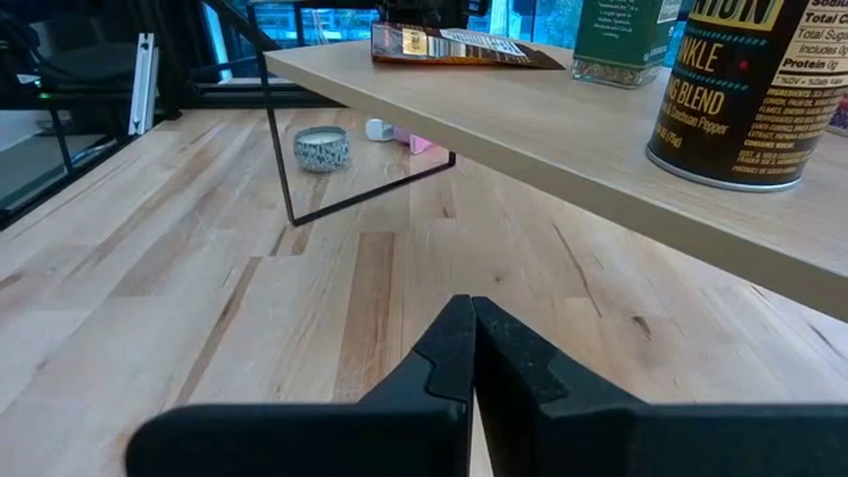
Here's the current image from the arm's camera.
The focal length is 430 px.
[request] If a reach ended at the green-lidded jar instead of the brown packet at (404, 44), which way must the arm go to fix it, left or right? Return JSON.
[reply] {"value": "left"}
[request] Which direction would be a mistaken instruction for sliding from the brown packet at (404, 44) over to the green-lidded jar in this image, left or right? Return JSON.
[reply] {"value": "left"}
